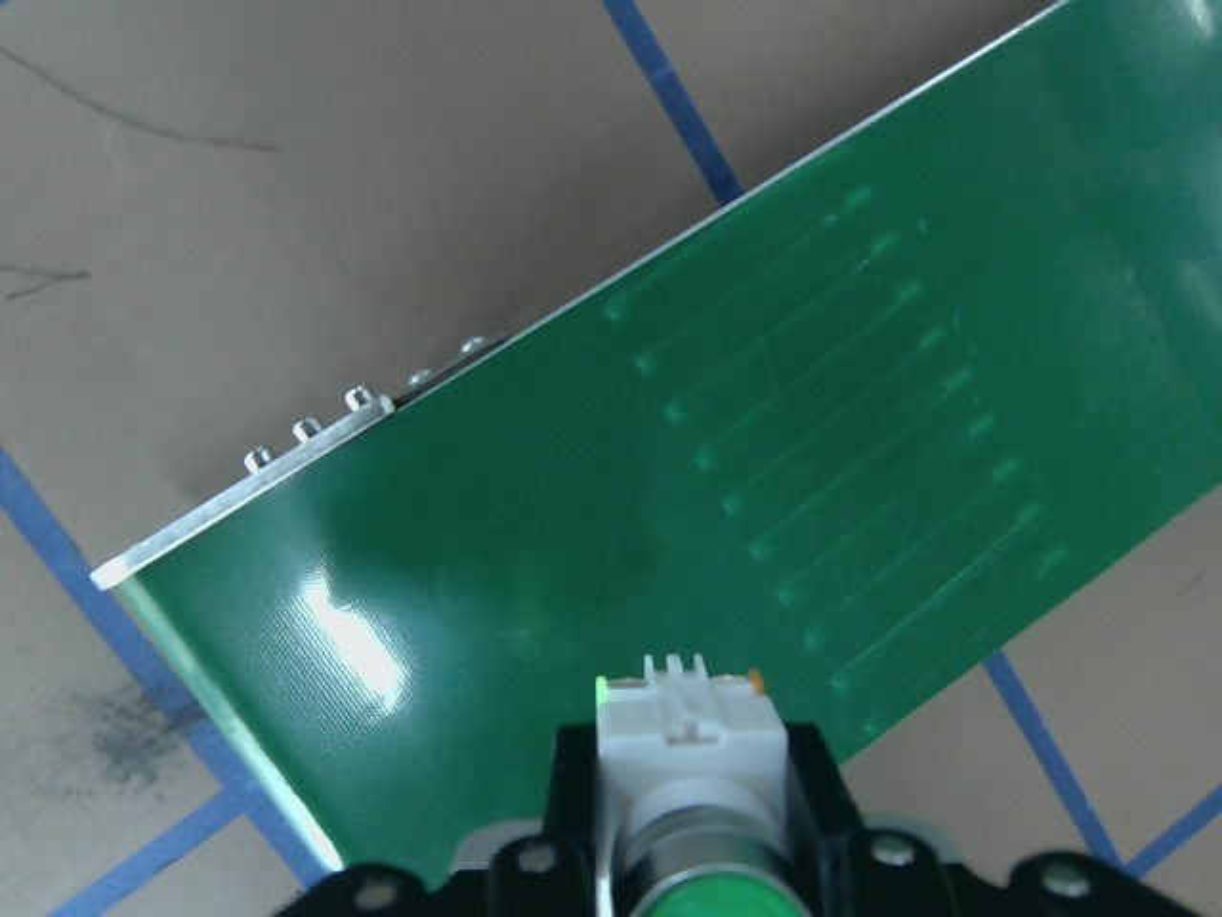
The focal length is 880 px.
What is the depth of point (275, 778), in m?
0.222
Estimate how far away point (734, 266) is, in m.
0.238
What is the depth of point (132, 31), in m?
0.266
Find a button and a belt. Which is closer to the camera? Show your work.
Button: pixel (694, 784), depth ≈ 14.0 cm
Belt: pixel (802, 478), depth ≈ 24.7 cm
Compare the depths: 14.0 < 24.7
Answer: button
